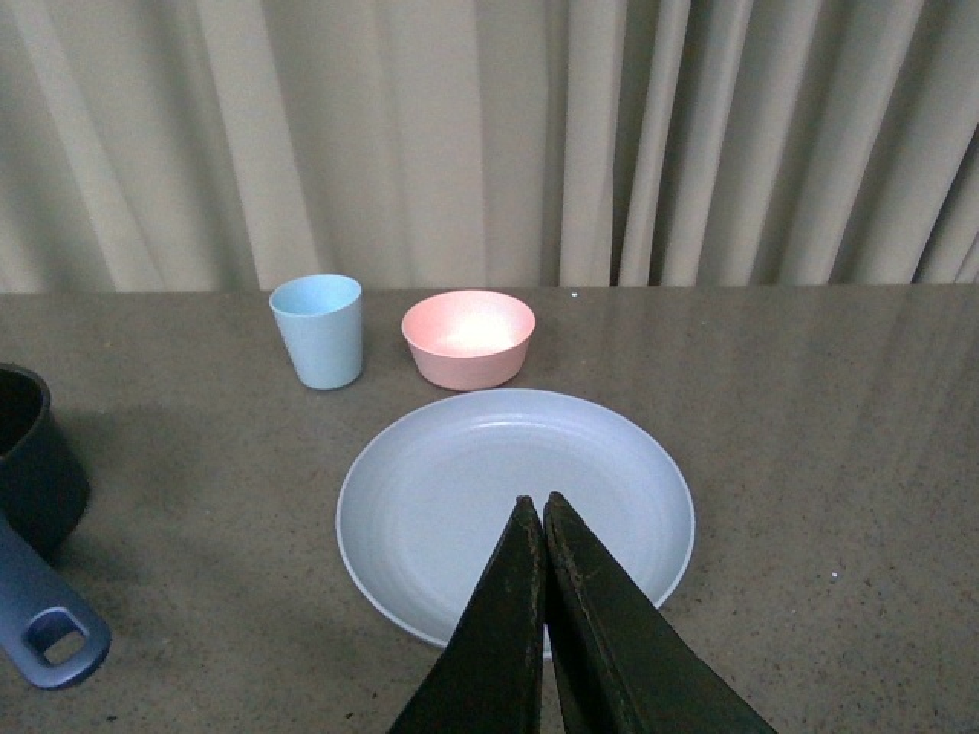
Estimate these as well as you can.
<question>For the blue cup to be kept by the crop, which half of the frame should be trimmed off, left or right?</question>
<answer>right</answer>
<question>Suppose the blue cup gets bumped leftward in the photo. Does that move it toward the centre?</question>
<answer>no</answer>
